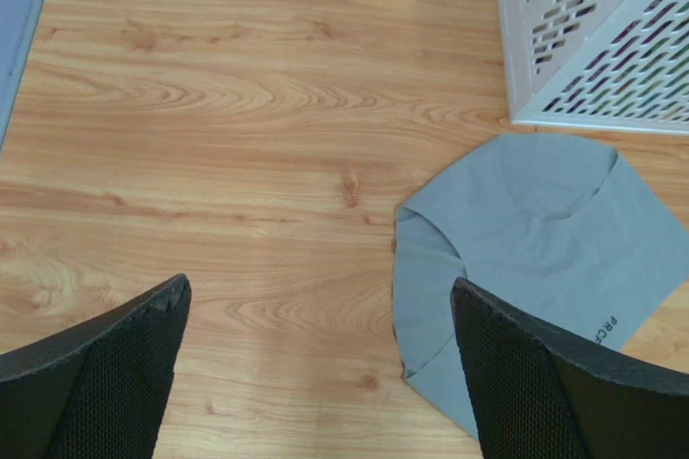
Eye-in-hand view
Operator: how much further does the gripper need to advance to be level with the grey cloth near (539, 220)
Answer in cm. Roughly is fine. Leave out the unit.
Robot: 20
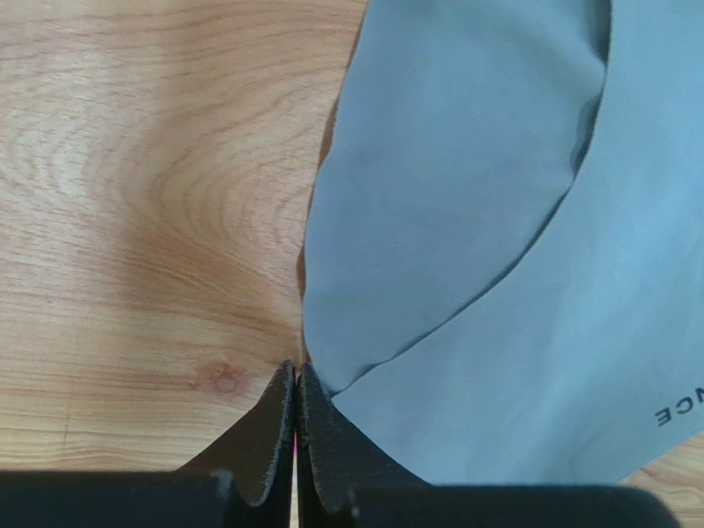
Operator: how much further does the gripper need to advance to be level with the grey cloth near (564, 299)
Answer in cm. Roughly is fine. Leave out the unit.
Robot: 3
